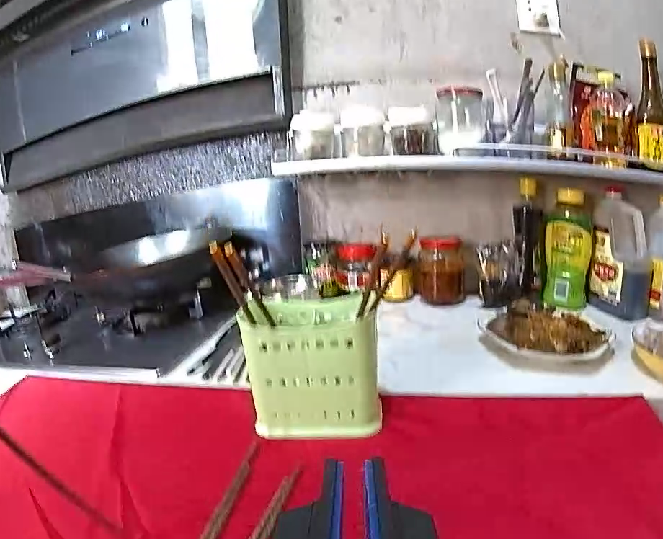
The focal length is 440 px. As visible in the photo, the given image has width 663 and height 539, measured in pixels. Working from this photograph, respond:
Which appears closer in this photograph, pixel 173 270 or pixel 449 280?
pixel 173 270

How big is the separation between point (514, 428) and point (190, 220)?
84.2cm

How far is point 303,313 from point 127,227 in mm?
756

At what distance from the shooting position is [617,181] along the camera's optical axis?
2.478ft

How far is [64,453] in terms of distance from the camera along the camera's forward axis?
17.23 inches

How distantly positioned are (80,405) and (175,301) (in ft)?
1.017

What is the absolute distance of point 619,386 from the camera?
49.7 cm

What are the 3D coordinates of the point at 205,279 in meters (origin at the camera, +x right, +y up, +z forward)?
(-0.246, -0.013, 0.851)

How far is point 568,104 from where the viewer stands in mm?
717

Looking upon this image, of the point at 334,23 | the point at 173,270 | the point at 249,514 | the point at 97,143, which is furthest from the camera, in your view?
the point at 97,143

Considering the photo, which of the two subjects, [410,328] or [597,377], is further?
[410,328]

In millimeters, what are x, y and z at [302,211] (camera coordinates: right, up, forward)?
(-63, 128, 964)

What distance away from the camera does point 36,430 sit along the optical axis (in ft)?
1.601

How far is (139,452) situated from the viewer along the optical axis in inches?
17.40

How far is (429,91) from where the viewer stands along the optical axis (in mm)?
842

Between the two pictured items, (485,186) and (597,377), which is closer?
(597,377)

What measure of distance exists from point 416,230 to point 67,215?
0.935 m

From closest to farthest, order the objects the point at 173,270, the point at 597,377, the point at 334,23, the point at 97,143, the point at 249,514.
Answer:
1. the point at 249,514
2. the point at 597,377
3. the point at 173,270
4. the point at 334,23
5. the point at 97,143

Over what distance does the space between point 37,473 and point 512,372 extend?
63.3 centimetres

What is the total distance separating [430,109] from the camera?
0.780m

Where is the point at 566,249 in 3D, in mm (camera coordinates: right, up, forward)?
(455, 57, 788)

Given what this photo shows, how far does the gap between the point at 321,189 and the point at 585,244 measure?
552 mm

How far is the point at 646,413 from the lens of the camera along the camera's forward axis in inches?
16.53
